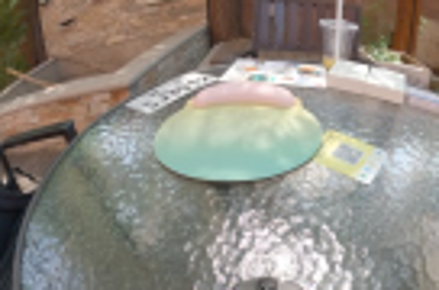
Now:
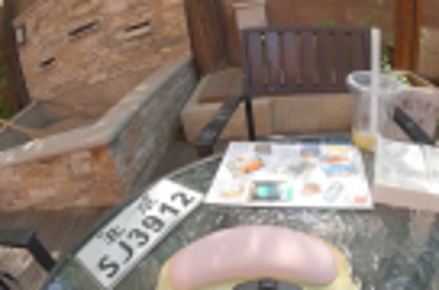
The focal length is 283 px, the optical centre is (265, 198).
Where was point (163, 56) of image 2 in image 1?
[179, 23]
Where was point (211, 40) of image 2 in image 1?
[227, 11]
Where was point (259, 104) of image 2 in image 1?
hidden
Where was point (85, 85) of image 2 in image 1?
[103, 45]
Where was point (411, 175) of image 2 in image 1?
[354, 73]
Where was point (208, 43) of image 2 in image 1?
[223, 14]
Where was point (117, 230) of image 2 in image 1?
[157, 92]
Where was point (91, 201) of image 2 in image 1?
hidden
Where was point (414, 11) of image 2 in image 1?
[415, 1]
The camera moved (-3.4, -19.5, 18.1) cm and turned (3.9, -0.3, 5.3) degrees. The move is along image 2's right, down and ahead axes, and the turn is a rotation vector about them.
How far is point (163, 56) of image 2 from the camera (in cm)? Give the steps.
Match in image 1: (179, 23)
Lens distortion: too large to triangulate
Depth ≈ 268.2 cm
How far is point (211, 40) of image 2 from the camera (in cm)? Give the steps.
Match in image 1: (227, 11)
Lens distortion: too large to triangulate
Depth ≈ 255.9 cm
